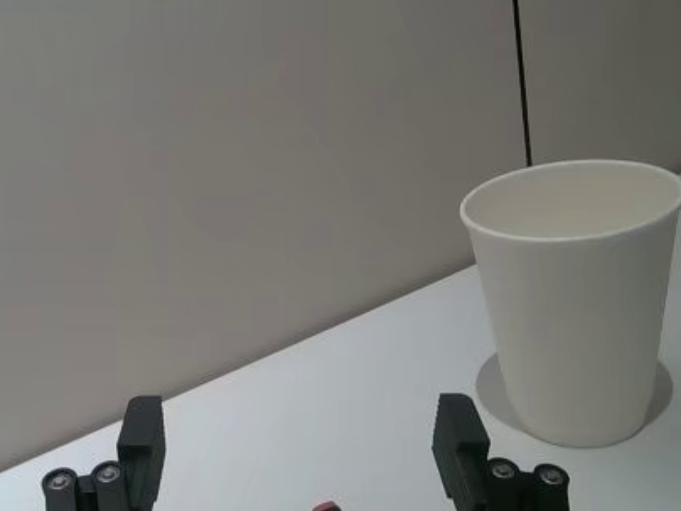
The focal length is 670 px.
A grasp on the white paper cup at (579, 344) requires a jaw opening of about 7.3cm.
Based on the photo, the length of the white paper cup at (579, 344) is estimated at 13.0cm.
